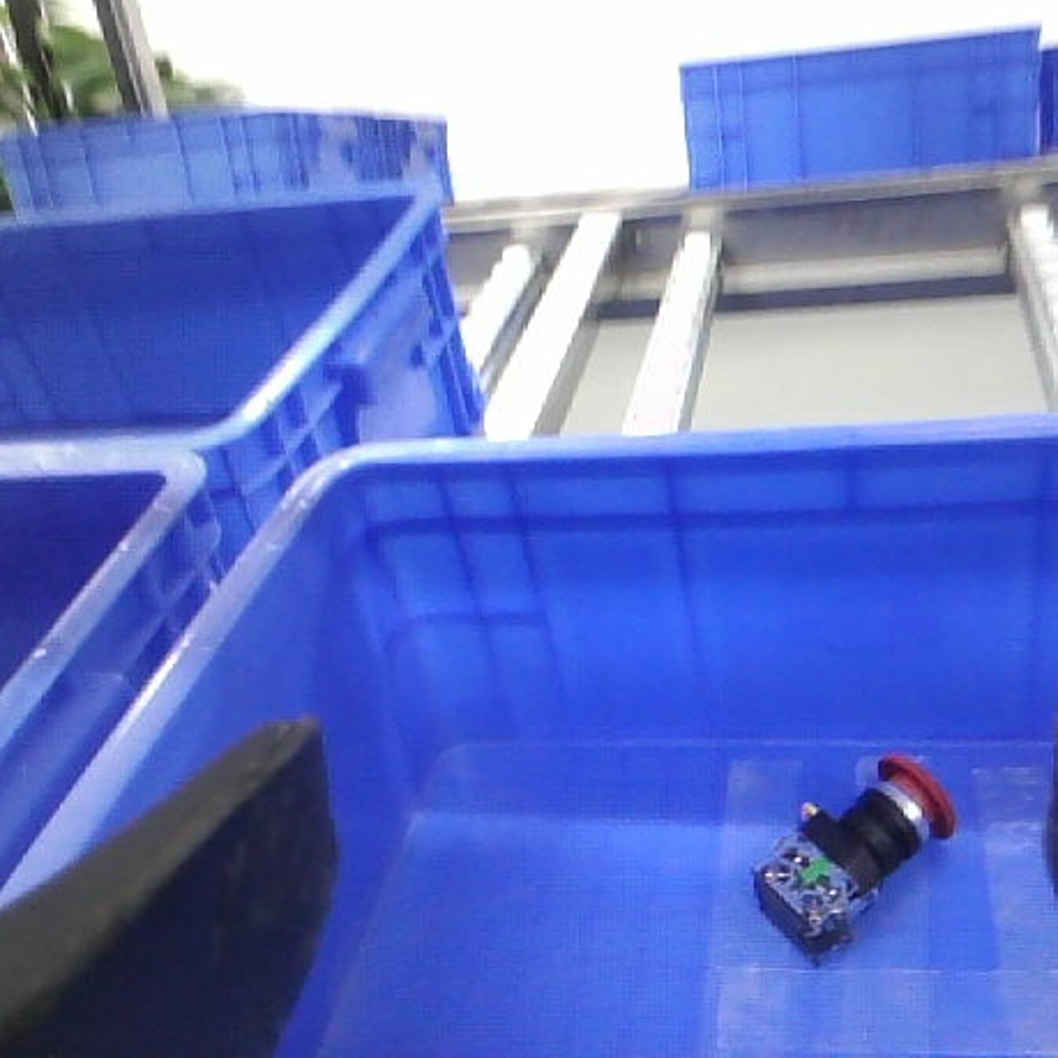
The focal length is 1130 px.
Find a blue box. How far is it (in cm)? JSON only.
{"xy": [927, 102], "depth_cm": 137.3}
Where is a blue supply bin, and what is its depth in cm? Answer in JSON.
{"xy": [584, 664], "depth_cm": 49.9}
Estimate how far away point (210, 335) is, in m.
0.810
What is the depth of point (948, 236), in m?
1.061
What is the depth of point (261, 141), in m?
1.512
